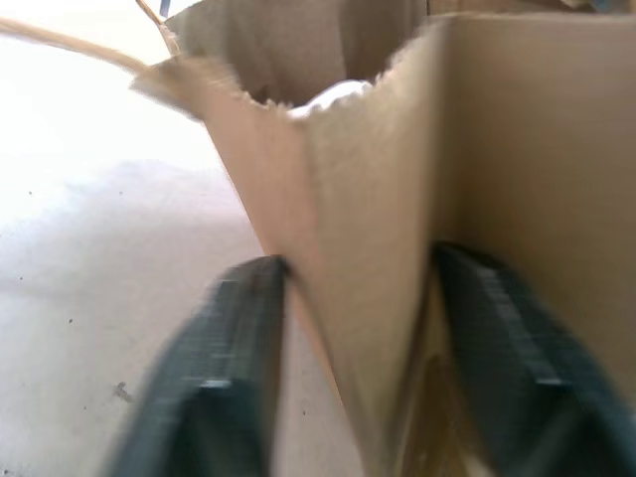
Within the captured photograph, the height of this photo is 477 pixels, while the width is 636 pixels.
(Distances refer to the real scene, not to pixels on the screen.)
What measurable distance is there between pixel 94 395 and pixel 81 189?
12.2 centimetres

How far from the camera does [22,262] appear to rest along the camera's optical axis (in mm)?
157

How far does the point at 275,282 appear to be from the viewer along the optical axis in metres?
0.07

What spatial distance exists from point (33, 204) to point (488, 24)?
20.4cm

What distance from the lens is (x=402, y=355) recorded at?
0.09m

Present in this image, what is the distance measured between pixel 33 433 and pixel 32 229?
0.10m

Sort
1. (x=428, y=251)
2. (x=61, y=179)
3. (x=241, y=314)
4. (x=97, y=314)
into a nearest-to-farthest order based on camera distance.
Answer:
1. (x=241, y=314)
2. (x=428, y=251)
3. (x=97, y=314)
4. (x=61, y=179)

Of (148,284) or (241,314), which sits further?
(148,284)

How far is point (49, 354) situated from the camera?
0.435ft

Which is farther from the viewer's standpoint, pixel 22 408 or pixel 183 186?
pixel 183 186

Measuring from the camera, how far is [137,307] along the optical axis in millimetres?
159

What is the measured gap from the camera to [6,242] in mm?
162

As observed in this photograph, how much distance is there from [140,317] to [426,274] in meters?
0.12

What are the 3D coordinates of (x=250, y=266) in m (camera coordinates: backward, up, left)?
(-0.081, -0.006, 0.014)

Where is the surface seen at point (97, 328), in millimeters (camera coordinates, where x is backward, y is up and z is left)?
(-145, -34, 84)

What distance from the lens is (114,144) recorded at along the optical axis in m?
0.25

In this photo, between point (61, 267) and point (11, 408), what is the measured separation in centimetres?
6.2

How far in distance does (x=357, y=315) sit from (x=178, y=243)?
0.15 m

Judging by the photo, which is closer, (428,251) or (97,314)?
(428,251)

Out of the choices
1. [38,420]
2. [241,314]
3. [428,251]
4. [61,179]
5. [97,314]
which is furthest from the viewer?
[61,179]

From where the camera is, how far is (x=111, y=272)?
0.17m

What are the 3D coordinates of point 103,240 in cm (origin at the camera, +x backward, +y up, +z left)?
(-18.2, -0.1, 10.2)

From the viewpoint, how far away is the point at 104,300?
0.16 metres
